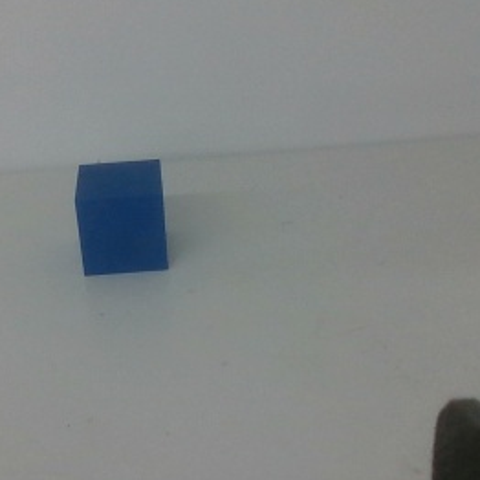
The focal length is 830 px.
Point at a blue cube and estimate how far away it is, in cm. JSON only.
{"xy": [123, 215], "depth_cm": 47.2}
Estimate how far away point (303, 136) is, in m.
0.634
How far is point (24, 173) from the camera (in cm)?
64.5
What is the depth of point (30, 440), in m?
0.371
